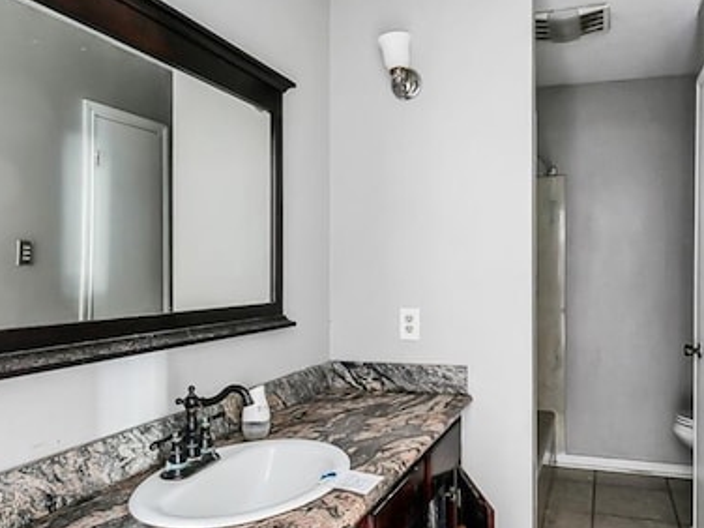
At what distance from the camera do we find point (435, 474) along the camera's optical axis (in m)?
1.62

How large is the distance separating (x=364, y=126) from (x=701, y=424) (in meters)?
1.86

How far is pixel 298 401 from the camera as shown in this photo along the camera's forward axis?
6.46 feet

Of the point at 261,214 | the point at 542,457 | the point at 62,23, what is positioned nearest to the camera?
the point at 62,23

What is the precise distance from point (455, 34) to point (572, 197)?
1828mm

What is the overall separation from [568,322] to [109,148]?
9.71 ft

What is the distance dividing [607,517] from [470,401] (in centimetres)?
135

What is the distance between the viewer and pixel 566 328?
3.47 m

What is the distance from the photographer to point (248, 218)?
5.84 feet

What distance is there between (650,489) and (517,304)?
1906mm

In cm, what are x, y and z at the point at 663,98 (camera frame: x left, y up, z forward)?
(-193, 103, 326)

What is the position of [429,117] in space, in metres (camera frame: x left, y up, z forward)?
(-0.30, 0.54, 2.07)

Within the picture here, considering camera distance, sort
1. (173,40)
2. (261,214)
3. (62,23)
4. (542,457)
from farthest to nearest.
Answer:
(542,457)
(261,214)
(173,40)
(62,23)

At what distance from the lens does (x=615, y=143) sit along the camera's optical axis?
3.38m

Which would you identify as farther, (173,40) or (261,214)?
(261,214)

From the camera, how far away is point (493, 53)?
199cm

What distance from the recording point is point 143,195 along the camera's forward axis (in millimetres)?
1401

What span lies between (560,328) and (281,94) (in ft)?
7.84

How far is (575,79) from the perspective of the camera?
3.40m

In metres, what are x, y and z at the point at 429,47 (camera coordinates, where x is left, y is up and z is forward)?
(-0.30, 0.80, 2.09)

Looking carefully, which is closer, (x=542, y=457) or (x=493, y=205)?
(x=493, y=205)

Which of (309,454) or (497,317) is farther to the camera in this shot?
(497,317)

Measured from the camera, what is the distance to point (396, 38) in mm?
1988
